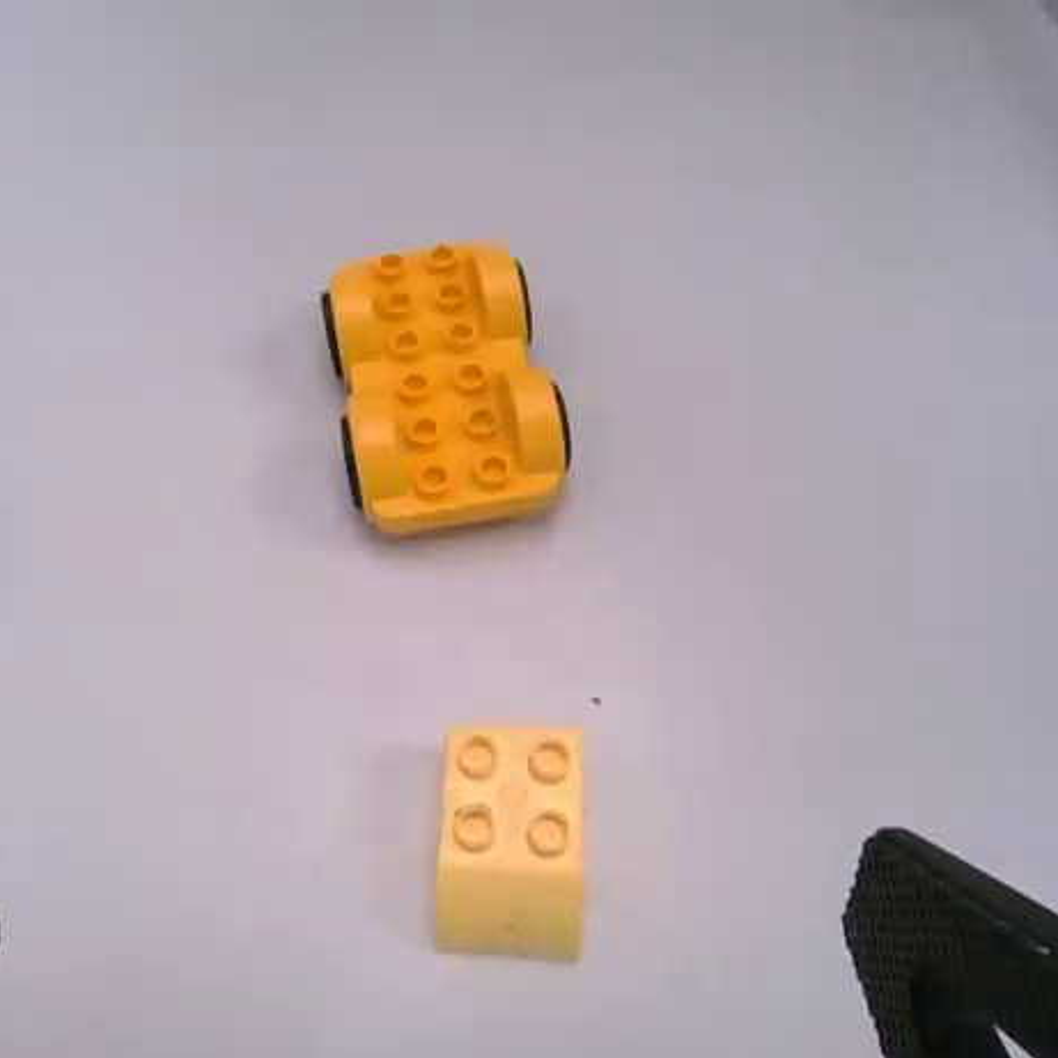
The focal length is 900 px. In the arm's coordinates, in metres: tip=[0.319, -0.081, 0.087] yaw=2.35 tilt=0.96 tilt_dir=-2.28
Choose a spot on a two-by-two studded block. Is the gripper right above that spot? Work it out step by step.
Two-by-two studded block: at (510, 882)
Going straight down, the gripper lands at: (492, 972)
Error right in the image ≈ 0.006 m
Error up in the image ≈ 0.016 m
Image right, in the arm's axes = (cos(yaw), sin(yaw)) = (cos(2.35), sin(2.35)) = (-0.703, 0.711)
Image up, in the arm's axes = (-sin(yaw), cos(yaw)) = (-0.711, -0.703)
Move = error right · image right + error up · image up = 0.006 · (-0.703, 0.711) + 0.016 · (-0.711, -0.703) = (-0.016, -0.007) m
New position = tip + move = (0.319, -0.081) + (-0.016, -0.007) = (0.303, -0.088) m
Distance to move = √((-0.016)² + (-0.007)²) = 0.017 m
Lined up (within 0.02 m)? 0.017 < 0.02, so yes
